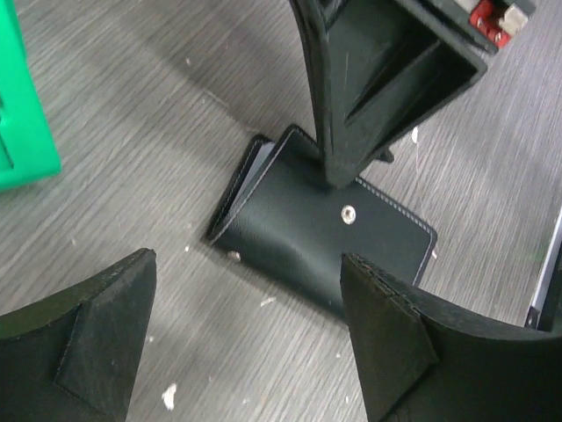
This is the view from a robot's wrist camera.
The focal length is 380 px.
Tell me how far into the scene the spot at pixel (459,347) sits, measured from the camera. About 6.7 cm from the camera.
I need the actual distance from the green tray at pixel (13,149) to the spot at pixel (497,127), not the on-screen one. I'd say 33.4 cm.
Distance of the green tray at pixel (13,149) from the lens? 12.4 cm or so.
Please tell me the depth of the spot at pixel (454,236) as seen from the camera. About 27.1 cm.
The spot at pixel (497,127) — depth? Approximately 31.9 cm.
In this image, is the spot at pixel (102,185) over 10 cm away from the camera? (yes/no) Yes.
